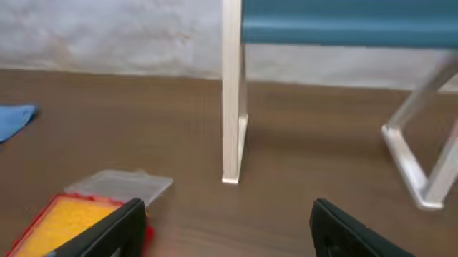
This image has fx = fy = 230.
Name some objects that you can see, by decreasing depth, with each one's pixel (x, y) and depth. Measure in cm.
- clear plastic lid: [123, 186], 37.1 cm
- red and yellow box: [65, 216], 27.9 cm
- blue bench: [413, 23], 23.5 cm
- blue cloth: [424, 23], 23.4 cm

